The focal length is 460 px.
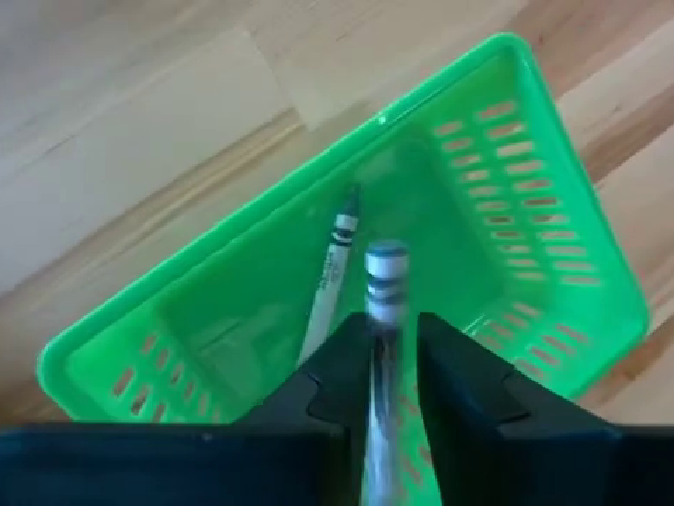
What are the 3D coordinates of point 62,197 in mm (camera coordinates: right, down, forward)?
(-91, -18, 153)

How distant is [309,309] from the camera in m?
0.177

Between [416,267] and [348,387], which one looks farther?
[416,267]

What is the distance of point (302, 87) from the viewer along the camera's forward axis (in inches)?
6.61

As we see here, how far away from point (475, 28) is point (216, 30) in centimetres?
10.1

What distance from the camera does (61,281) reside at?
0.514 feet

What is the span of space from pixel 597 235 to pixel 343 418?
0.397ft

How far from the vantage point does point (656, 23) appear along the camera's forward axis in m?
0.204

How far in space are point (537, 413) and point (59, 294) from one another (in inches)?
6.12

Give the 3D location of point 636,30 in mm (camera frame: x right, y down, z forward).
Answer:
(138, -102, 202)

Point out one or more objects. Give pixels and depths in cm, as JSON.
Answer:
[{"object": "green bin", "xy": [542, 238], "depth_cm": 16.2}, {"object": "greenish-grey crayon", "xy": [385, 288], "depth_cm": 9.9}]

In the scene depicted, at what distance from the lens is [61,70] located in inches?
5.84

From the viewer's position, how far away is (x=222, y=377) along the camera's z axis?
0.172 m

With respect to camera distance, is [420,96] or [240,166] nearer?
[420,96]

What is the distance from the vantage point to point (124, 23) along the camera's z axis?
0.151 metres

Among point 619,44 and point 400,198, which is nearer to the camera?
point 400,198

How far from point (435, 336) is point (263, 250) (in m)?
0.095

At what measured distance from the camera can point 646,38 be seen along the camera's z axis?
20.4cm
